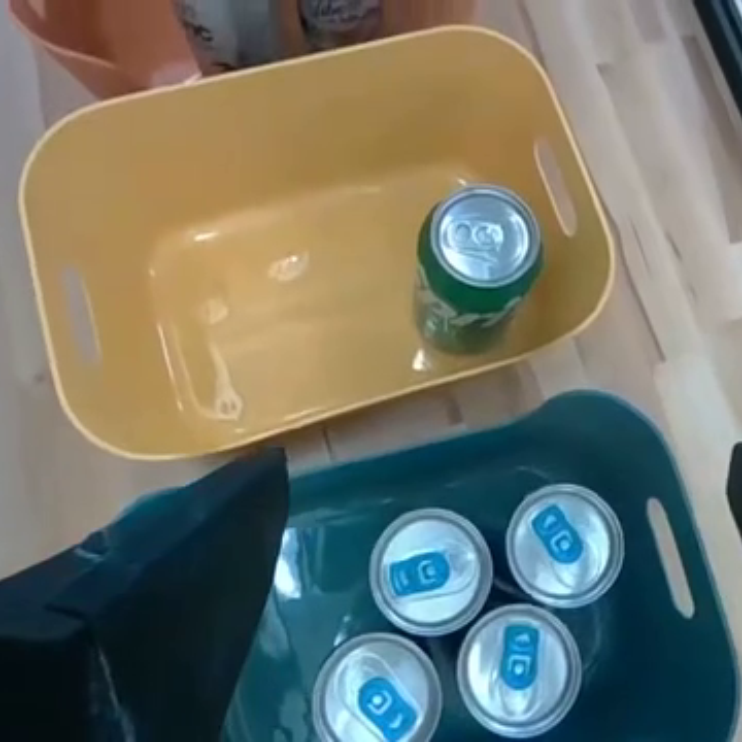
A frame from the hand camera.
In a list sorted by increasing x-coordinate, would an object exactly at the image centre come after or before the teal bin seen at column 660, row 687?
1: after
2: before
2
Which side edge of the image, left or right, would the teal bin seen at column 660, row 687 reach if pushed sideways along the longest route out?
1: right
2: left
2
